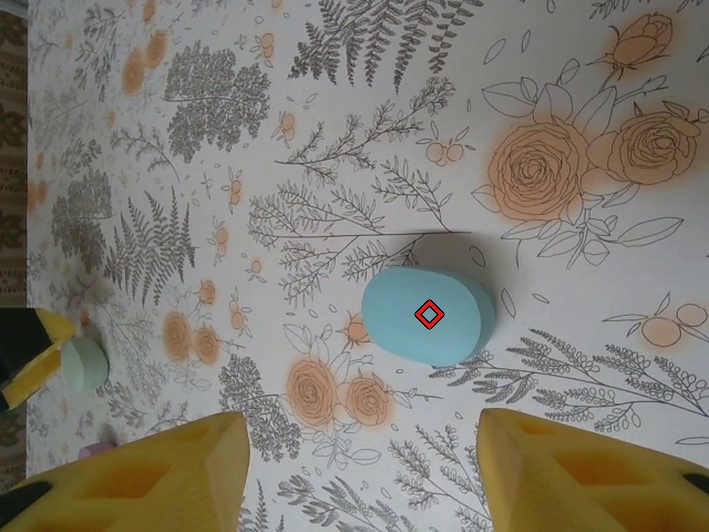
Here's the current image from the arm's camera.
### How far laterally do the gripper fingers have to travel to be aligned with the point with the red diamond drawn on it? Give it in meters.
Right: 0.030m

